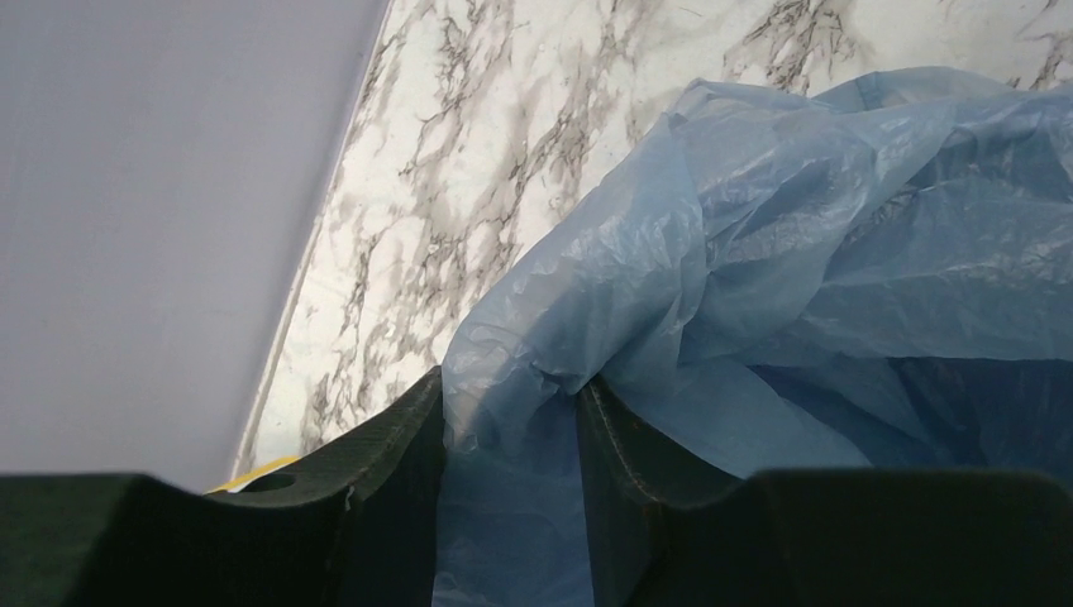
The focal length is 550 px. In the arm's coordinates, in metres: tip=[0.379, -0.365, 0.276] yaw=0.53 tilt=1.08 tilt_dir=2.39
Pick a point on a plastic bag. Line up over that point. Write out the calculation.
Plastic bag: pixel (795, 275)
Going straight down, the gripper lands at: (698, 382)
Offset right in the image ≈ 0.071 m
Offset up in the image ≈ 0.020 m
Image right, in the arm's axes = (cos(yaw), sin(yaw)) = (cos(0.53), sin(0.53)) = (0.863, 0.506)
Image up, in the arm's axes = (-sin(yaw), cos(yaw)) = (-0.506, 0.863)
Move = offset right · image right + offset up · image up = 0.071 · (0.863, 0.506) + 0.020 · (-0.506, 0.863) = (0.051, 0.053) m
Goal = tip + move = (0.379, -0.365) + (0.051, 0.053) = (0.430, -0.312) m
Length of the move = √(0.051² + 0.053²) = 0.074 m
Lined up before the move (within 0.02 m)? 0.074 ≥ 0.02, so no
